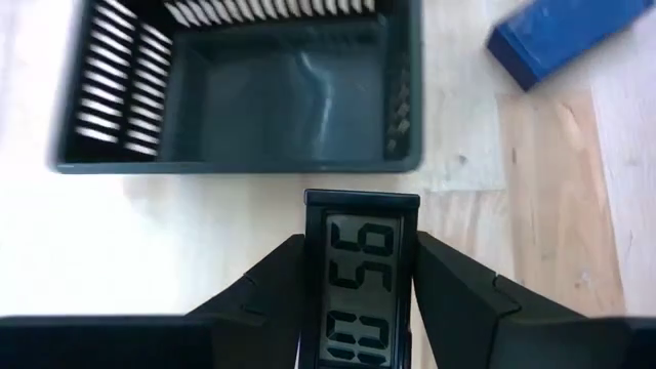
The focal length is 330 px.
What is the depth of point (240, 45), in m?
0.192
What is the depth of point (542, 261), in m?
0.149
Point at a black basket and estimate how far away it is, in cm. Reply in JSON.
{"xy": [244, 86], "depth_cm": 18.8}
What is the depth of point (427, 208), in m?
0.161
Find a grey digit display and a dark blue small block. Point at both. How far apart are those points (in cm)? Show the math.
Grey digit display: at (363, 237), depth ~ 9.3 cm
Dark blue small block: at (547, 34), depth ~ 15.0 cm
Difference in the image plane ~ 12.3 cm
Depth difference = 15.0 - 9.3 = 5.7 cm
Straight-line distance = sqrt(difference in the image plane**2 + depth difference**2) = sqrt(12.3**2 + 5.7**2) = 13.6 cm
